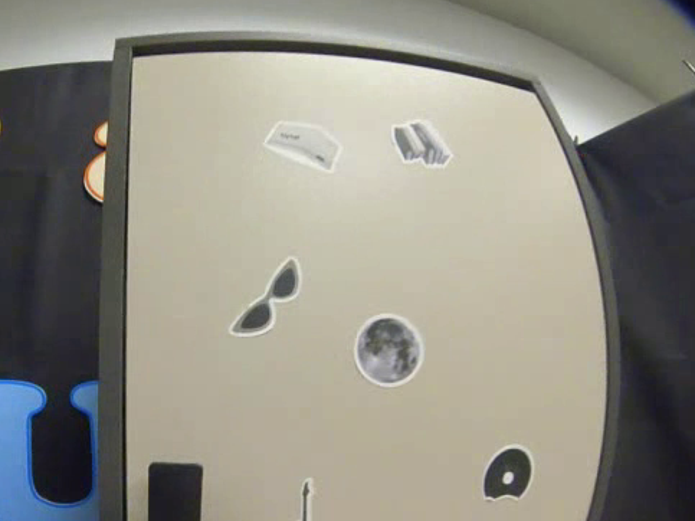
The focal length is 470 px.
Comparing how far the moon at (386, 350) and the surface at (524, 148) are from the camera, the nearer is the moon at (386, 350).
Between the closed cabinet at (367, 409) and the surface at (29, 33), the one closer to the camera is the closed cabinet at (367, 409).
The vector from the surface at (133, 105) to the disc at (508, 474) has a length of 369 millimetres.
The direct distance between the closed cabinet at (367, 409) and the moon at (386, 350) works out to 40 millimetres.
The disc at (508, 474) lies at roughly 265 millimetres from the camera.
